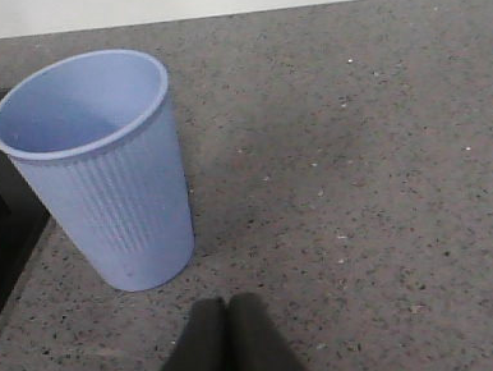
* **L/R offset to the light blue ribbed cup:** left by 7.3 centimeters
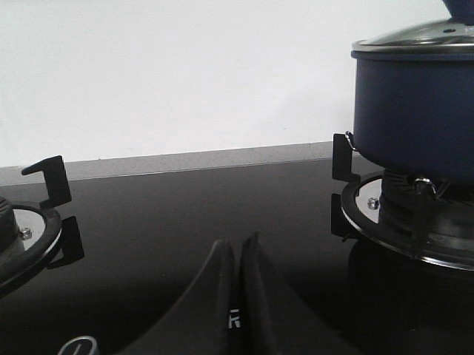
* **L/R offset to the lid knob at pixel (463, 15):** right by 16.9 centimeters
